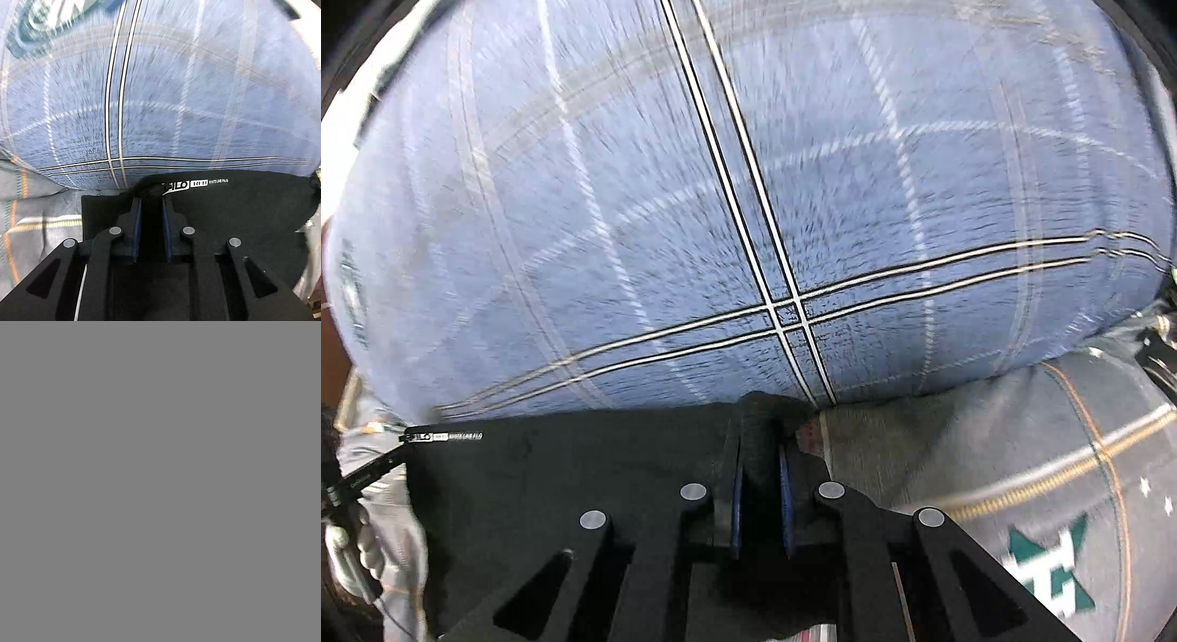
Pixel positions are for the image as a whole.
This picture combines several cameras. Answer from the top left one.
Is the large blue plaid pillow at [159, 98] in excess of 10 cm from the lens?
Yes
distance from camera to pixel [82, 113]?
15.5 cm
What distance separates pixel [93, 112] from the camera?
15.7 cm
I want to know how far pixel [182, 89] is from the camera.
16.3 cm
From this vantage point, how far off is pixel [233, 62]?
15.0 cm
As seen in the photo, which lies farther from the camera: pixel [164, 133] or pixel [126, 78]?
Pixel [164, 133]
